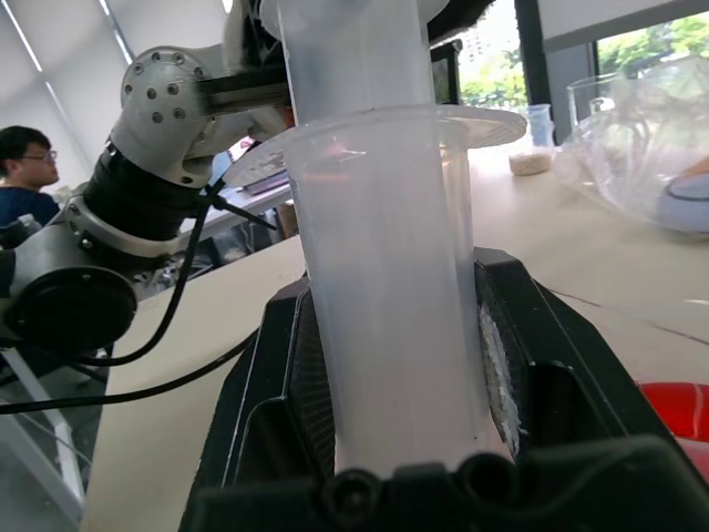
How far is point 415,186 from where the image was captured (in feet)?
0.246

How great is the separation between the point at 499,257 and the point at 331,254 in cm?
3.2

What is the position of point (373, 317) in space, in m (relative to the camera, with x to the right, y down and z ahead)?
(0.004, 0.009, 0.079)

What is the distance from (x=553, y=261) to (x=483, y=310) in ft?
1.269

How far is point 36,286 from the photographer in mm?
235

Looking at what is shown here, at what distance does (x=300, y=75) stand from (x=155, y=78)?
0.161m

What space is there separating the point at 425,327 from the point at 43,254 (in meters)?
0.244

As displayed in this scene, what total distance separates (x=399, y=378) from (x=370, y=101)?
51mm

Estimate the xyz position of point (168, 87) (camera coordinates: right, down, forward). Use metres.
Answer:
(-0.088, -0.087, 0.212)

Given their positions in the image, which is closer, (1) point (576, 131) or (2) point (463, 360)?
(2) point (463, 360)

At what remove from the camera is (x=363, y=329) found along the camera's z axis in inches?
3.12

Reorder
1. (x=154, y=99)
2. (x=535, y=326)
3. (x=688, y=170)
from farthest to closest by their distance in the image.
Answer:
(x=688, y=170) → (x=154, y=99) → (x=535, y=326)

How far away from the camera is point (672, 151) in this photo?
0.413m

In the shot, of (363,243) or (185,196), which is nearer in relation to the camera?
(363,243)

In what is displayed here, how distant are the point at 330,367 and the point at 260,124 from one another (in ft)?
0.550

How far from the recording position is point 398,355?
8.0cm

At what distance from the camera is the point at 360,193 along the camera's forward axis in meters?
0.075

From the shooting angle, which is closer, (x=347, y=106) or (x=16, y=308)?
(x=347, y=106)

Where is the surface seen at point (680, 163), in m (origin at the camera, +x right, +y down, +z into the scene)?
(0.312, -0.096, 0.406)

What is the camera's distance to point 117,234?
0.247 meters

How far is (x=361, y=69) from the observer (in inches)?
3.09

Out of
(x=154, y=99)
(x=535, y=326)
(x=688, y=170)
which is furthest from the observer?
(x=688, y=170)

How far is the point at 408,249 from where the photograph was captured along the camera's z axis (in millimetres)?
76
